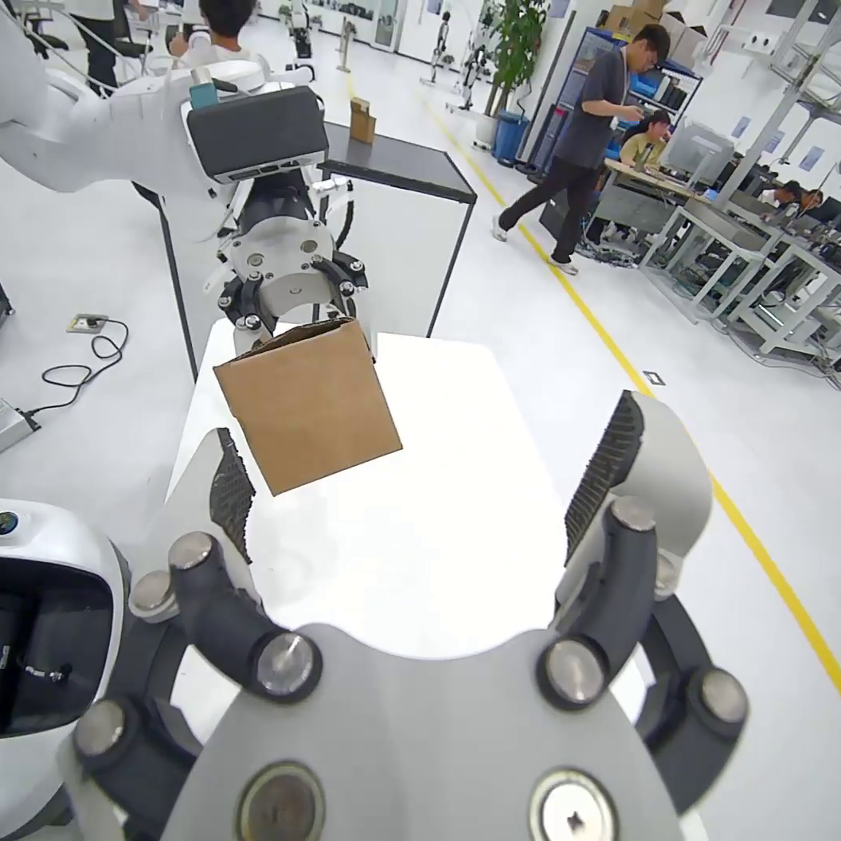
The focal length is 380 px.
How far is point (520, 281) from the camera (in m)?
2.674
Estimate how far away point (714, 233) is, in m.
2.989
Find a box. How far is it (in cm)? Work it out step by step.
Location: (306, 398)
Edges: (241, 427), (377, 378)
Size in pixels = √((377 - 241)² + (427 - 378)²) = 145 px
Physical size ≈ 8.1 cm
Depth = focal length × physical size / size in pixels = 380 × 8.1 / 145 = 21.2 cm
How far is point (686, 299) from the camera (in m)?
3.282
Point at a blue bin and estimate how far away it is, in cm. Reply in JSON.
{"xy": [511, 127], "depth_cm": 437.8}
